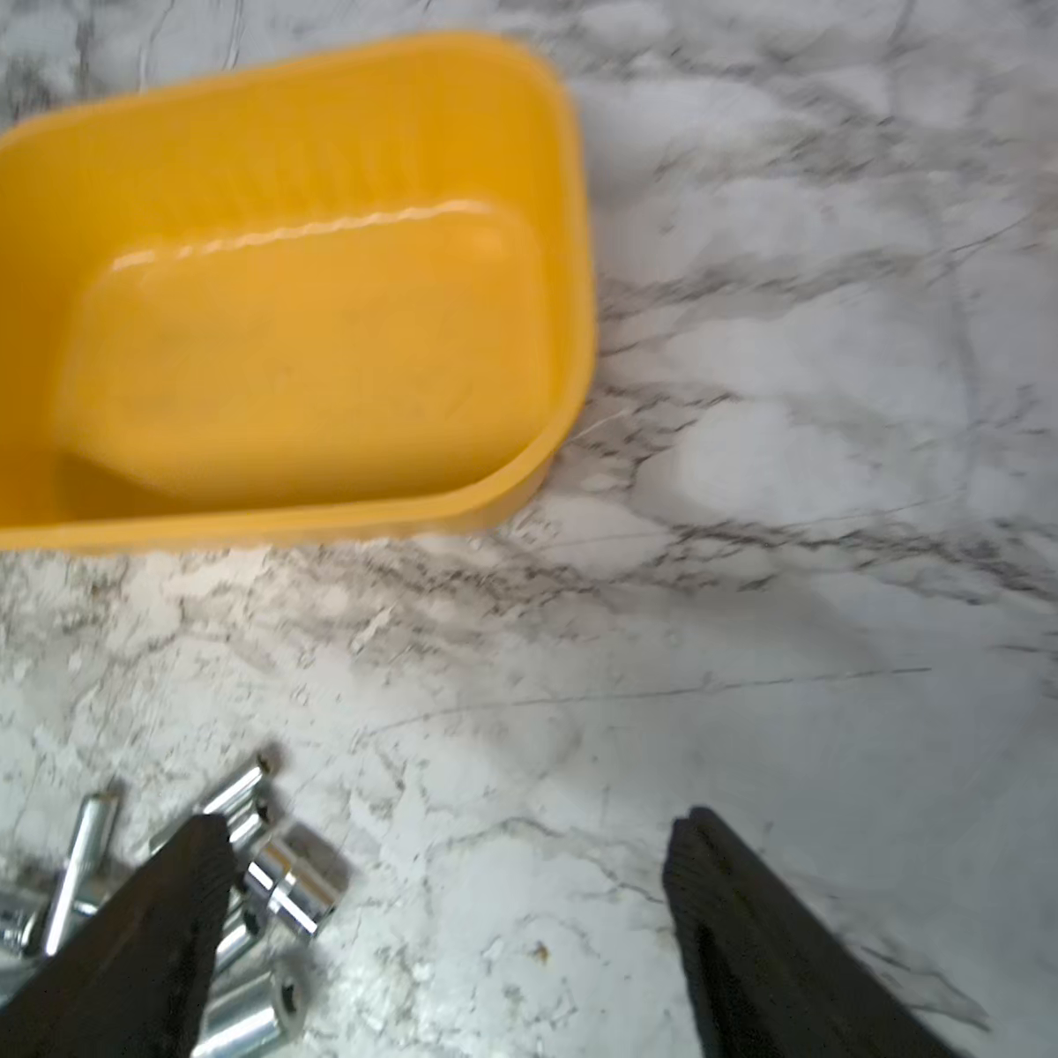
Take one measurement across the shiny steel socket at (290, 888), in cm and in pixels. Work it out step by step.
Real size ≈ 3.1 cm
Edges: (256, 855), (324, 922)
Apparent size = √((324 - 256)² + (922 - 855)²) = 95 px
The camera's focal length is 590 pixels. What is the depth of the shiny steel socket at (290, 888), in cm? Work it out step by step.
Distance = focal length × real size / apparent size = 590 × 3.1 / 95 = 19.3 cm
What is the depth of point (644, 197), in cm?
24.9
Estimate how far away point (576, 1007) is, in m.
0.18
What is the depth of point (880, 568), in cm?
19.5
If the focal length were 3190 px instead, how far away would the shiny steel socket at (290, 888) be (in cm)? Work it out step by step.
Distance = focal length × real size / apparent size = 3190 × 3.1 / 95 = 104.1 cm
